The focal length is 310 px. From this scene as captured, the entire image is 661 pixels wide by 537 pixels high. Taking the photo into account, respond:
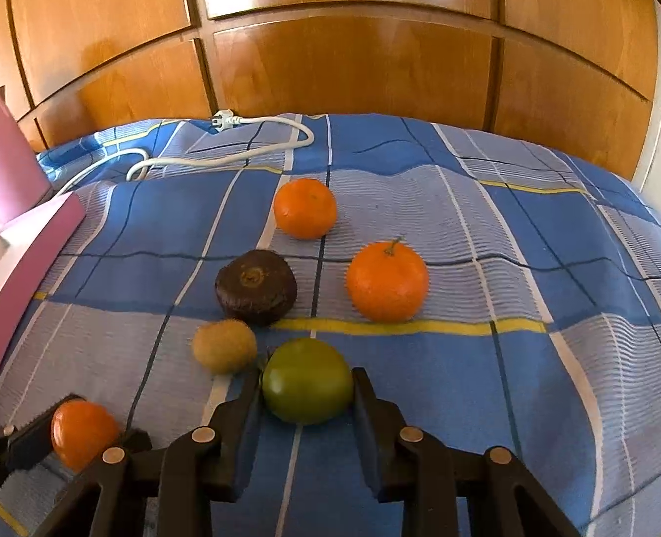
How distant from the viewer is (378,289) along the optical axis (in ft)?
0.418

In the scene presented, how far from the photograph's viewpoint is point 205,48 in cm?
29.8

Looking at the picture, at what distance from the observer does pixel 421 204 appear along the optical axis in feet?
0.678

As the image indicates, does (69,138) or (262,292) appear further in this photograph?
(69,138)

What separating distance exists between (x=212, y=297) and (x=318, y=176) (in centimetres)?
13.5

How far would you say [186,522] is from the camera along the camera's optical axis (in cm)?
4.0

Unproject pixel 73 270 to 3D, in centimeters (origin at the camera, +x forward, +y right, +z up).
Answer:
(17.4, -19.9, 0.3)

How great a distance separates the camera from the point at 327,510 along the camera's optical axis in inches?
3.16

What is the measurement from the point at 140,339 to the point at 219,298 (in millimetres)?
53

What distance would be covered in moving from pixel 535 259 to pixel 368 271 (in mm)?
127

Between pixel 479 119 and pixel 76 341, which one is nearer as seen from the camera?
pixel 76 341

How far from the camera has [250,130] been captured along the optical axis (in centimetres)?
30.7

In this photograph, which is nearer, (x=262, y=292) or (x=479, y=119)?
(x=262, y=292)

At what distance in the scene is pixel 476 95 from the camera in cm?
32.9

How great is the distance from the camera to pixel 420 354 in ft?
0.418

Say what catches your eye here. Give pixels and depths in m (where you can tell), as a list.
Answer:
- kiwi [224, 346]: 0.113 m
- white power cord [240, 156]
- dark brown fruit [256, 287]: 0.135 m
- green fruit [307, 380]: 0.096 m

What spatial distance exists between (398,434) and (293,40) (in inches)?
15.86

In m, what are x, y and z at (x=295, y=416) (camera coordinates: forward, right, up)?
(0.096, -0.012, -0.051)
